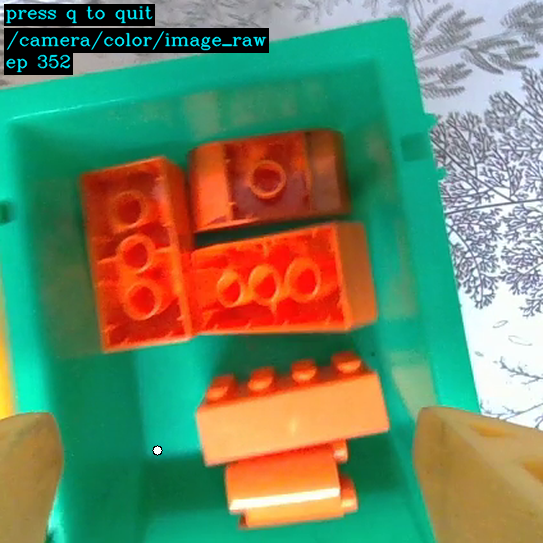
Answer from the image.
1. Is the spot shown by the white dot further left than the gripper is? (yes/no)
Yes.
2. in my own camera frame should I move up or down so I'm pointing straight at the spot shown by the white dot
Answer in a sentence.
To point right at the spot shown by the white dot, the image-frame shift for the gripper is down.
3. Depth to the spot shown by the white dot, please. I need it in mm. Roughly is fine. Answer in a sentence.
The range from the camera to the spot shown by the white dot is 204 mm.
